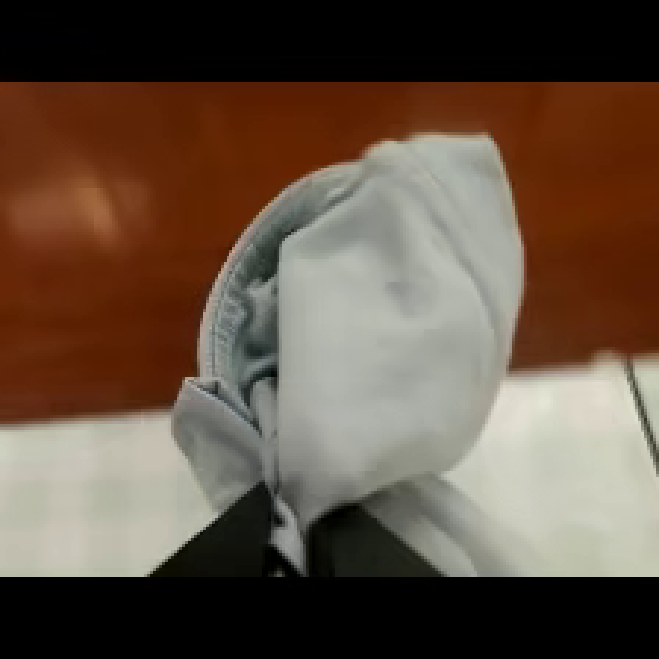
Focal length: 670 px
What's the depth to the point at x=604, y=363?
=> I'd estimate 0.628 meters.
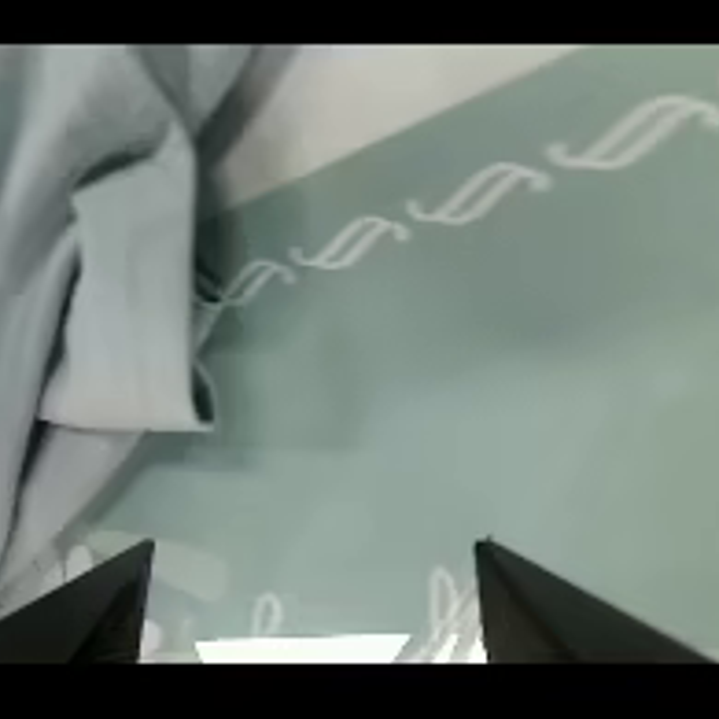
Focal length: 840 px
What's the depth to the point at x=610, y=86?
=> I'd estimate 0.180 meters.
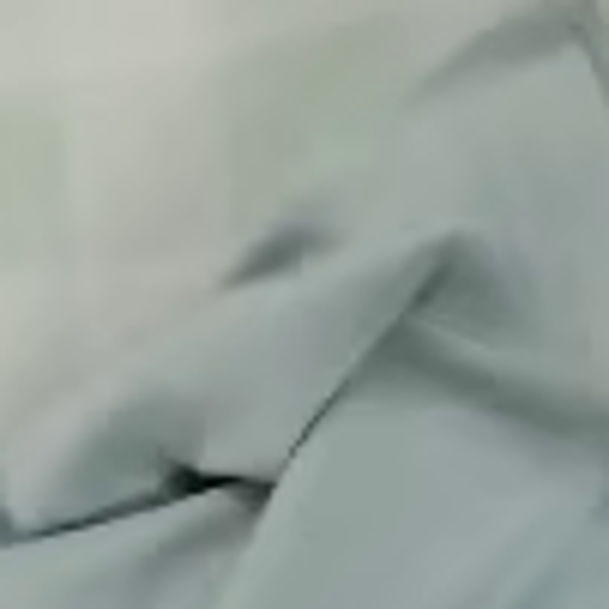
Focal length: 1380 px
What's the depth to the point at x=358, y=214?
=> I'd estimate 0.287 meters.
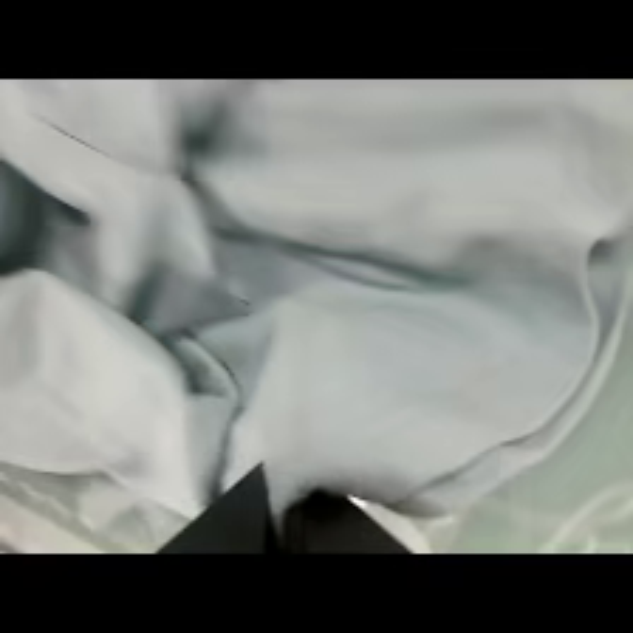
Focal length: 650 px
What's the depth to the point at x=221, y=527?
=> I'd estimate 0.143 meters.
